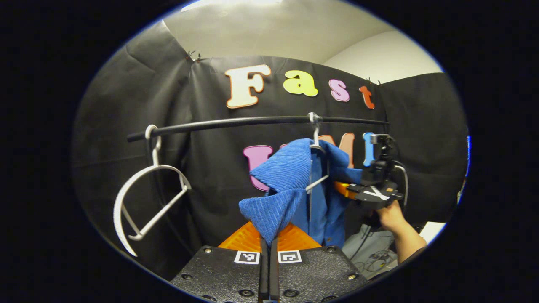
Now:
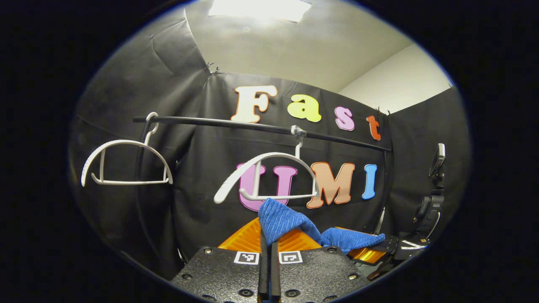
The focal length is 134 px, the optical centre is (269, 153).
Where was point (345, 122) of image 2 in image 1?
[340, 94]
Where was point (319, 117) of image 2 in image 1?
[316, 91]
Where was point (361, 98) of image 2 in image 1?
[349, 68]
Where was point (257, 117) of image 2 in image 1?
[255, 98]
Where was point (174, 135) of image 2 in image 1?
[173, 136]
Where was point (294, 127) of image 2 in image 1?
[311, 115]
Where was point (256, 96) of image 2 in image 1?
[249, 77]
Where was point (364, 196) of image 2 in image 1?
[365, 163]
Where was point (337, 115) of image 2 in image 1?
[332, 87]
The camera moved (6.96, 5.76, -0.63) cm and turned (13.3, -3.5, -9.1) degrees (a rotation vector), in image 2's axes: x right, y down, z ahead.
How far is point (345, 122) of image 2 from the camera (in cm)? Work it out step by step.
Match in image 1: (340, 94)
Lens distortion: too large to triangulate
Depth by eye ≈ 83.3 cm
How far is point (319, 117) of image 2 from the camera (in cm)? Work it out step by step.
Match in image 1: (316, 91)
Lens distortion: too large to triangulate
Depth by eye ≈ 80.3 cm
